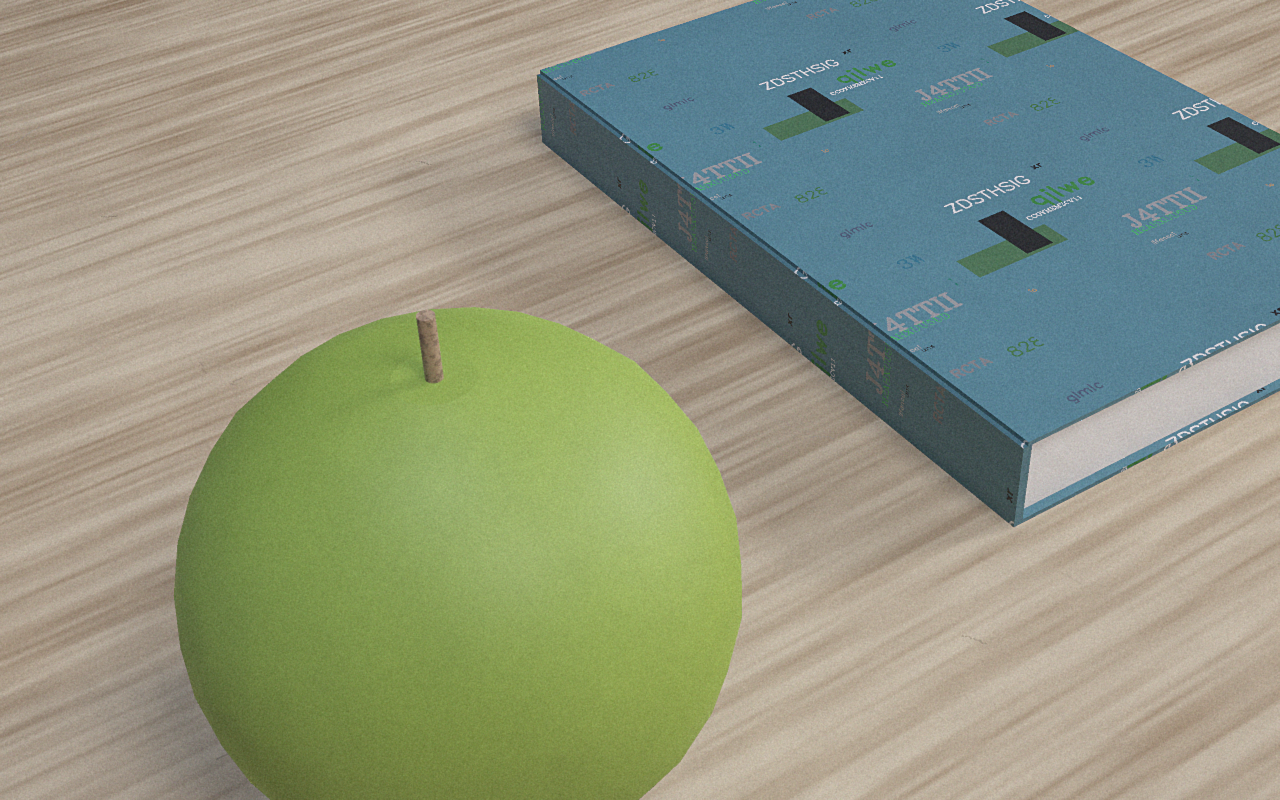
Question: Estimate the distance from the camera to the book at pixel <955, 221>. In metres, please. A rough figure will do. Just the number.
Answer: 0.36

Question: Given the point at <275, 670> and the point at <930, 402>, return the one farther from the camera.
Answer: point at <930, 402>

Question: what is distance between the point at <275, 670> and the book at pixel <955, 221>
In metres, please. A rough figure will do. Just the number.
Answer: 0.19

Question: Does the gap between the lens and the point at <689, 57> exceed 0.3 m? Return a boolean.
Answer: true

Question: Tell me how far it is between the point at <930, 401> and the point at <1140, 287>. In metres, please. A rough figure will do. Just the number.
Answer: 0.05

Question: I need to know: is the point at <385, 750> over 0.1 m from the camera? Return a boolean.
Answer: true

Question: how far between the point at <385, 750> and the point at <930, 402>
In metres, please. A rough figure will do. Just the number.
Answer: 0.14

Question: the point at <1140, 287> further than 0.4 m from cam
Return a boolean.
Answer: false

